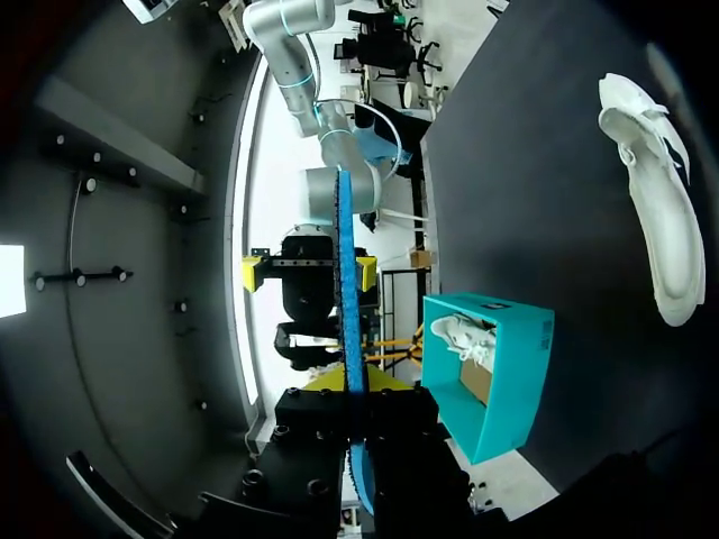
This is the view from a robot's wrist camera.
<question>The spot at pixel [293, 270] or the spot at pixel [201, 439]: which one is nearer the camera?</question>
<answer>The spot at pixel [293, 270]</answer>
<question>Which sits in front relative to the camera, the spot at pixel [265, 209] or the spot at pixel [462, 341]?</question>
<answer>The spot at pixel [462, 341]</answer>
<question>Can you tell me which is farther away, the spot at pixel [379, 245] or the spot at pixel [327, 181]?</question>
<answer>The spot at pixel [379, 245]</answer>
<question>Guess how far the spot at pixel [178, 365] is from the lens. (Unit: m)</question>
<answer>Approx. 2.21 m</answer>
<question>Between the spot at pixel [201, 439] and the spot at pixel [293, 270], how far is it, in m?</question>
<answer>Approx. 3.69 m</answer>
